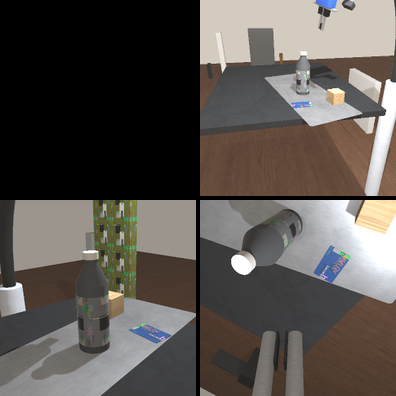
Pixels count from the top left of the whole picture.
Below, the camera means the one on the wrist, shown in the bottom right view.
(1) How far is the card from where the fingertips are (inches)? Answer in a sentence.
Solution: Measured at the fingertips, my distance to the card is 12.5 inches.
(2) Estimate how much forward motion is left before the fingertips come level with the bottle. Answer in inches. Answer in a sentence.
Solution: The remaining forward travel before the fingers are even with the bottle is 6.6 inches.
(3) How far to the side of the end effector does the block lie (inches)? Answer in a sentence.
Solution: The arm's lateral step to align the jaws with the block is 5.6 inches right.
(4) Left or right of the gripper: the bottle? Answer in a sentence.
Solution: To line up with the bottle, the gripper must shift left.
